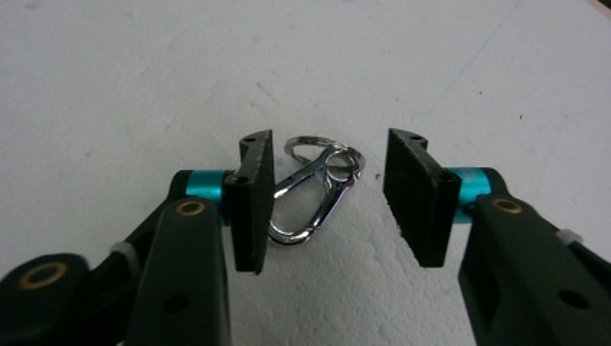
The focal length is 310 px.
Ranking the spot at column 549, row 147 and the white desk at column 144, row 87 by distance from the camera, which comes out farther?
The spot at column 549, row 147 sits farther back.

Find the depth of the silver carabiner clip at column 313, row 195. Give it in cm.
12.3 centimetres.

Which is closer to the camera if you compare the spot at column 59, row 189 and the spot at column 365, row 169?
The spot at column 59, row 189 is nearer the lens.

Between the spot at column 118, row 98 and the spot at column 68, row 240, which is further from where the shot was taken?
The spot at column 118, row 98 is further.

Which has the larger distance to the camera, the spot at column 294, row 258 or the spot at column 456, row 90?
The spot at column 456, row 90 is the more distant one.

